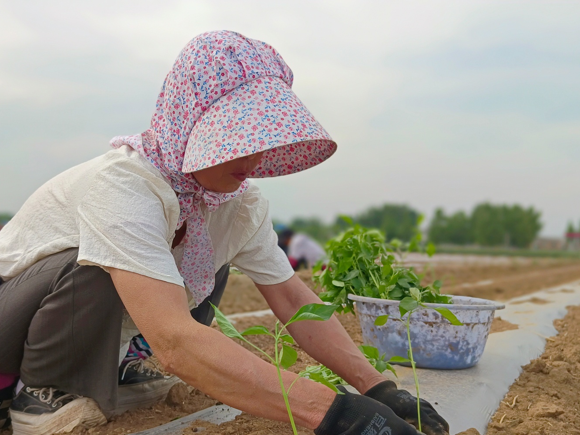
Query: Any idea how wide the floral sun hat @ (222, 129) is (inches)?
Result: 11.4 in
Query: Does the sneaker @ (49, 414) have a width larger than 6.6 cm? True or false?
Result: true
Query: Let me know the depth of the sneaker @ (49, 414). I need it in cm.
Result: 131.5 cm
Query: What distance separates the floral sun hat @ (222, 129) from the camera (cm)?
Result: 111.5 cm
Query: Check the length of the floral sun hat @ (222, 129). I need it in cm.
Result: 41.6 cm
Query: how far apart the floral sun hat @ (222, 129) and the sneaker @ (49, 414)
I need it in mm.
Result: 626 mm
